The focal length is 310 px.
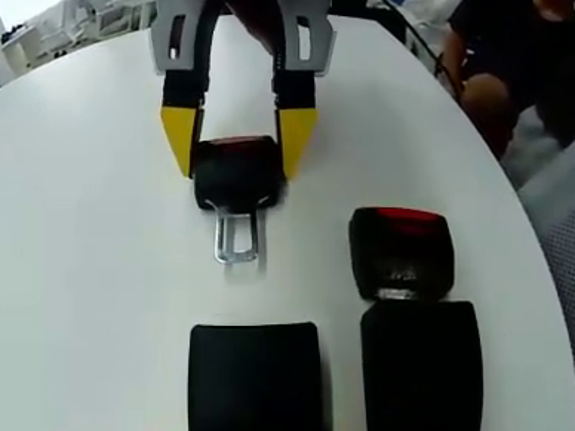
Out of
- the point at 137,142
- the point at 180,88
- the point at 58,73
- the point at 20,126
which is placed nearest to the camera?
the point at 180,88

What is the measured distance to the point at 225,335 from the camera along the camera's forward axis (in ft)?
0.347

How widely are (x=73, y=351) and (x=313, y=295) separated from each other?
0.443ft

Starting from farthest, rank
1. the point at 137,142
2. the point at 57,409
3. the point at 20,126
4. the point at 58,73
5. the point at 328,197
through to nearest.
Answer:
the point at 58,73
the point at 20,126
the point at 137,142
the point at 328,197
the point at 57,409

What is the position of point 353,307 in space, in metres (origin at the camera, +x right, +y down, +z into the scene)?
(0.034, 0.045, 0.152)

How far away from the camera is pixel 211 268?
16.3 centimetres

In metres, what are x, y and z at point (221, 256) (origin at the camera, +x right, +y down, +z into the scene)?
(-0.035, 0.022, 0.164)

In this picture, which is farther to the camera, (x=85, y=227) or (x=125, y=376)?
(x=85, y=227)

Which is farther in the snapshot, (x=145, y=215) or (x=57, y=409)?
(x=145, y=215)

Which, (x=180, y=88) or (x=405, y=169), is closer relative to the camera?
(x=180, y=88)

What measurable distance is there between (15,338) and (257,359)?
16.1 cm

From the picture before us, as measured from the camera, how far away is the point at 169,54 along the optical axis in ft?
0.521

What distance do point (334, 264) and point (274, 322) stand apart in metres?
0.046

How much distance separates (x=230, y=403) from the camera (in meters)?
0.090

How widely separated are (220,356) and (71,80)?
487 millimetres

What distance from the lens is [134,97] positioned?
0.295 metres

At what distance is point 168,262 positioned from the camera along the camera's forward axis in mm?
165

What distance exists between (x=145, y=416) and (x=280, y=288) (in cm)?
9.4

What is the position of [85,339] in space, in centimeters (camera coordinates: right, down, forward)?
(-10.9, 6.2, 13.3)

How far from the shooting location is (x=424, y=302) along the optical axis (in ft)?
0.397

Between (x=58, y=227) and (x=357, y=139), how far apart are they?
0.233 metres

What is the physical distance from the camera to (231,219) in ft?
0.596

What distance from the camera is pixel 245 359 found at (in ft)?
0.330
